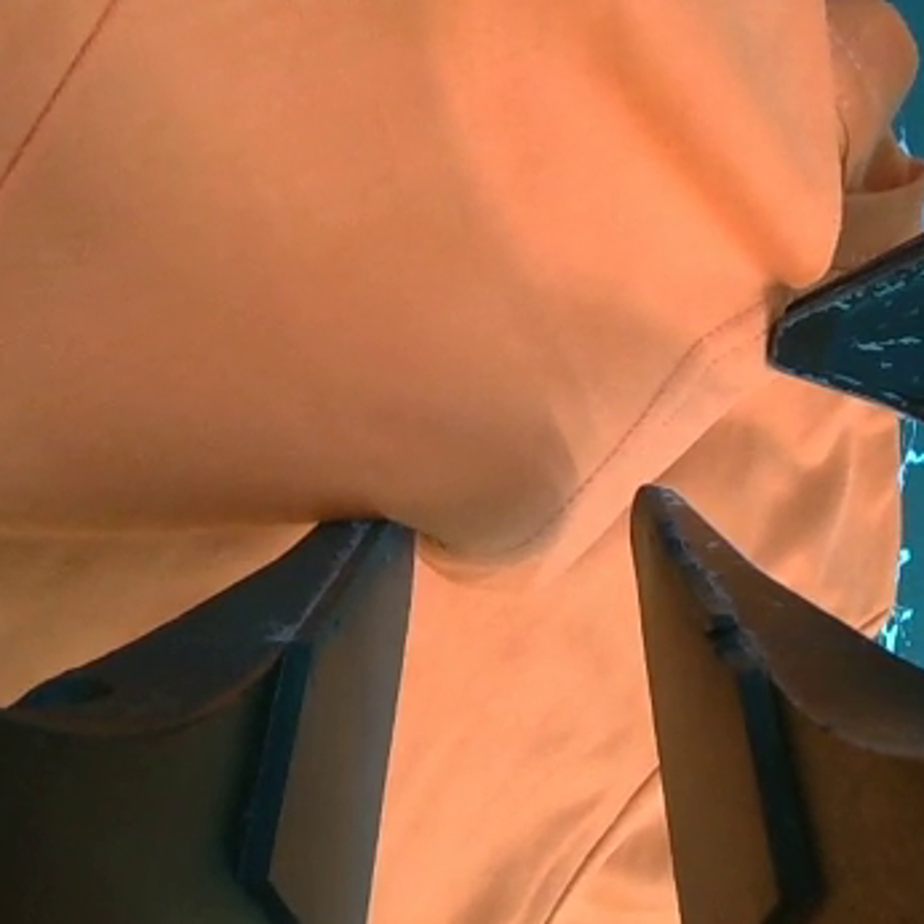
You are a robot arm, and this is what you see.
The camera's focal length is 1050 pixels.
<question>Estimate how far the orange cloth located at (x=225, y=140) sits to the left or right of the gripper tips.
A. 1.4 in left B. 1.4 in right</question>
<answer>A</answer>
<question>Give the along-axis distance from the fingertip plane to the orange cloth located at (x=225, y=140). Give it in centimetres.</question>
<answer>1.8 cm</answer>
